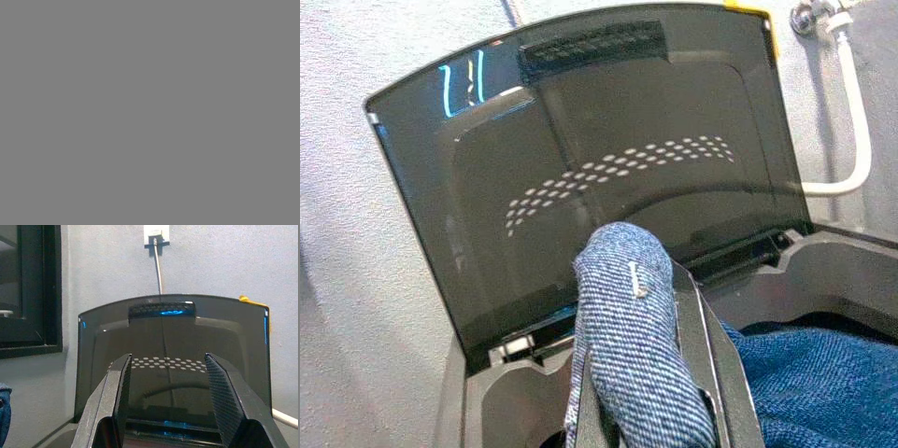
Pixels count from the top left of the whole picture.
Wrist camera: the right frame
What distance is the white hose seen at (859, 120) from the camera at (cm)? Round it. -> 58 centimetres.
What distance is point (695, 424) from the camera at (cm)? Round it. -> 6 centimetres.
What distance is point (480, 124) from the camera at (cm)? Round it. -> 35 centimetres.
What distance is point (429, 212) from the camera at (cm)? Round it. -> 35 centimetres.
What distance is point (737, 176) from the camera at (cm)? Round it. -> 44 centimetres.
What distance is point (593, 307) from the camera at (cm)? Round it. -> 7 centimetres.
